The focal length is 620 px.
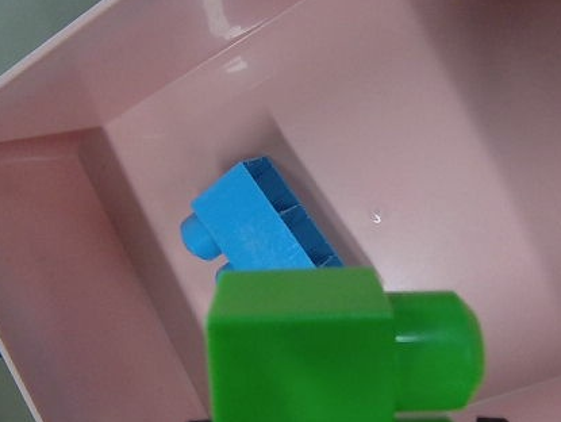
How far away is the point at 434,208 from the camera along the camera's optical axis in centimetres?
30.2

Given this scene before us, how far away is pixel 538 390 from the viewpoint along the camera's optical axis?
0.297 metres

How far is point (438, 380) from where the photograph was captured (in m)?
0.139

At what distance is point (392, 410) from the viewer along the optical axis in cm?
12.8

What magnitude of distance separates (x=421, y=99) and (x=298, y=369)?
0.198 m

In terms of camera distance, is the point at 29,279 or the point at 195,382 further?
the point at 195,382

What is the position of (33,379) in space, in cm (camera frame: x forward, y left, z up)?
(29.2, 11.4, -7.8)

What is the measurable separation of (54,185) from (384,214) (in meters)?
0.182

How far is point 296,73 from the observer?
0.314 m

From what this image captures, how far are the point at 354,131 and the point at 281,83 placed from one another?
45 millimetres

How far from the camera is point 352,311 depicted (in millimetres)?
128

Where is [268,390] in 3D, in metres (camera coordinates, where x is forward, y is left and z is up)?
(0.130, 0.003, -0.037)

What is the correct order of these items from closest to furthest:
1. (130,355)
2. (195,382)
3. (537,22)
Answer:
(537,22)
(130,355)
(195,382)

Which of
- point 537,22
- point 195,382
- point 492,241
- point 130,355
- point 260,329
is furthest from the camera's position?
point 195,382

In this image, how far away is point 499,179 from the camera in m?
0.289

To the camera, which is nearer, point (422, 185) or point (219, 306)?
point (219, 306)

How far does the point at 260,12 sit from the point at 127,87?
78 mm

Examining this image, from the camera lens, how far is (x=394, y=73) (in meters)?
0.298

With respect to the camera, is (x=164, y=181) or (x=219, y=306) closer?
(x=219, y=306)

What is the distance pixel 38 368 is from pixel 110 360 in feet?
0.141

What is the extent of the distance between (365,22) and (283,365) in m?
0.213

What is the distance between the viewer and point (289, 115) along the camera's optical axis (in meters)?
0.320

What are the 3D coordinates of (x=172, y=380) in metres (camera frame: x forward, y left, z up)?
(0.361, 0.062, -0.098)
